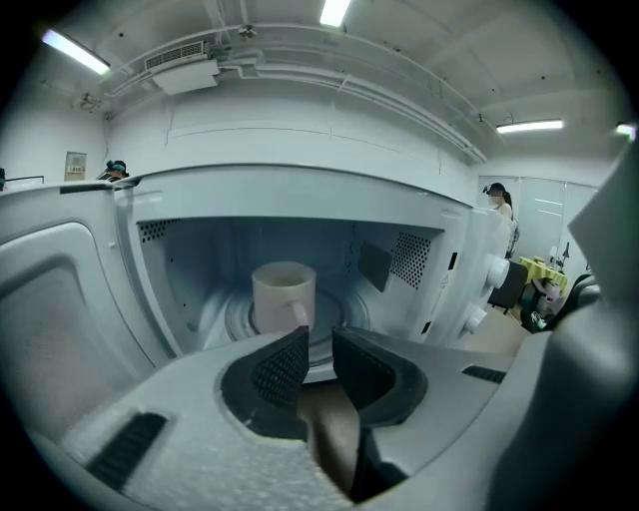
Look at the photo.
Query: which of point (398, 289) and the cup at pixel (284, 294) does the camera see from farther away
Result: point (398, 289)
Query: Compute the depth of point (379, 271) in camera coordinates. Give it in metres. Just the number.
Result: 0.260
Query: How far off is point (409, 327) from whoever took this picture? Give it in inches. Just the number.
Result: 7.1
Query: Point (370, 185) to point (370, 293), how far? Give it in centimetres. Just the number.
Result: 23.2
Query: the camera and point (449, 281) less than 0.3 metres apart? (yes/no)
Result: yes
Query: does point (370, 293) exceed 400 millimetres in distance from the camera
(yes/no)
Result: no
